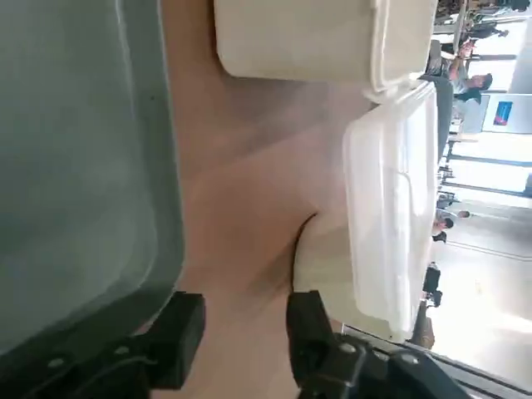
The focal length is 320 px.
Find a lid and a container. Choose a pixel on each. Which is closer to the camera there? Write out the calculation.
Lid: at (391, 143), depth ≈ 17.3 cm
Container: at (370, 43), depth ≈ 15.2 cm
Comparison: 15.2 < 17.3
Closer to the camera: container
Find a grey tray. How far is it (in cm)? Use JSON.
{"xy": [91, 243], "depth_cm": 15.2}
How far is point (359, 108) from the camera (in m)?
0.545
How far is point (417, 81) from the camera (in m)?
0.292
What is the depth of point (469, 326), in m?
4.975
